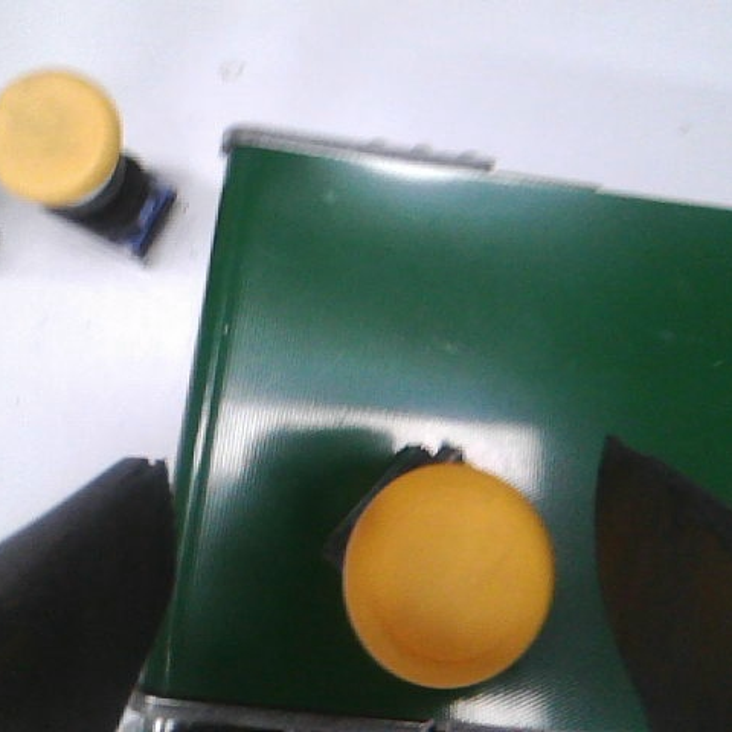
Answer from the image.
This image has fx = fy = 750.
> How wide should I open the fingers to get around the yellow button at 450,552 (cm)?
3.8 centimeters
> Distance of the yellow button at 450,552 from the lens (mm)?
136 millimeters
